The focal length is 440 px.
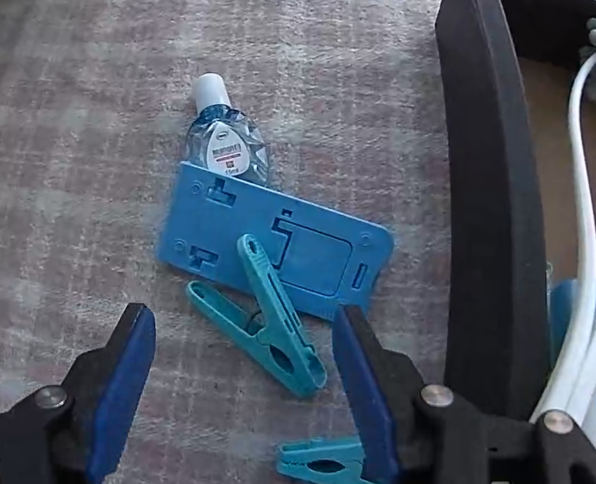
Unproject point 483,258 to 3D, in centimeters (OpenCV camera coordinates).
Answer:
(5.9, 0.6, 12.9)

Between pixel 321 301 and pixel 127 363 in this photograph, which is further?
pixel 321 301

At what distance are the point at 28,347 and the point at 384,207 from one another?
0.15m

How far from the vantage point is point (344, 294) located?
5.70 inches

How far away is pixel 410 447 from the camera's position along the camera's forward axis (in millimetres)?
73

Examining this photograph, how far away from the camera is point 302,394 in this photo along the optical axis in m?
0.14

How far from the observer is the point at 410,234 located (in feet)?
0.52

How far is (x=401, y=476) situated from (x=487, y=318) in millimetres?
66

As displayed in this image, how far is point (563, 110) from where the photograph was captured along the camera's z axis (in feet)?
0.56

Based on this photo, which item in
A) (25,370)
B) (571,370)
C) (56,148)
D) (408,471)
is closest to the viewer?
(408,471)

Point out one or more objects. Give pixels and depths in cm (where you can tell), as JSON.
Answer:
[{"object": "small clear bottle", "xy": [223, 139]}, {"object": "black container", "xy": [487, 168], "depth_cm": 12.9}, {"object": "blue plastic stand", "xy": [277, 239], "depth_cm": 14.3}, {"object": "teal clothes peg", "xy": [269, 330], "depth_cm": 13.5}]

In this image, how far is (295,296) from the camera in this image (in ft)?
0.48

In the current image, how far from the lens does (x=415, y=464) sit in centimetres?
6.9

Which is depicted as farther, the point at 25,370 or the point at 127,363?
the point at 25,370

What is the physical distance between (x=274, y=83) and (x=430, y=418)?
0.477 feet

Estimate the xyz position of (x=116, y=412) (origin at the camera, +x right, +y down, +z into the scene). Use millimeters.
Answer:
(-36, 36, 80)

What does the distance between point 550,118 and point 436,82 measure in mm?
58

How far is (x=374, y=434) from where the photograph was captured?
3.20 inches
